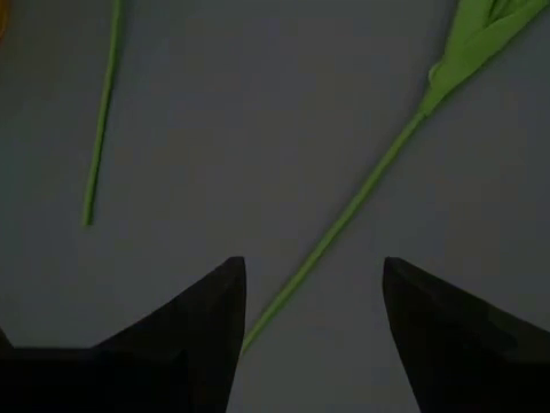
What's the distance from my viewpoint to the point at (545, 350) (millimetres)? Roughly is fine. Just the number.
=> 57
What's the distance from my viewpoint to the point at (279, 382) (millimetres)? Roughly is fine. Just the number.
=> 222
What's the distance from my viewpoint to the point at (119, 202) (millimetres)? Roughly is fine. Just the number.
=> 253
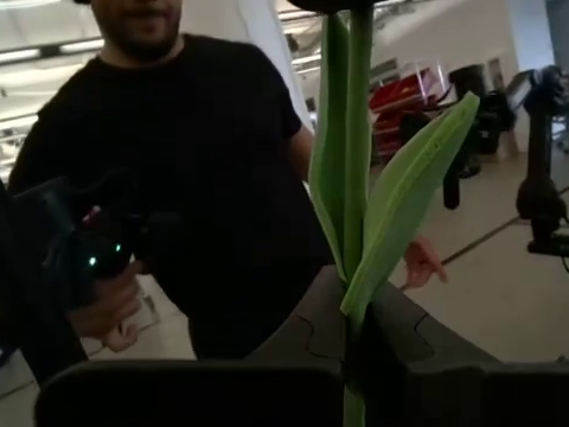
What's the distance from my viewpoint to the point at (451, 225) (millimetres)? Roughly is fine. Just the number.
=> 3481
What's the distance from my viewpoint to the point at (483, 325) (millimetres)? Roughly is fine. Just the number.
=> 2021
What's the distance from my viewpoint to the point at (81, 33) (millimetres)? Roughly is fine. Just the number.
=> 3160
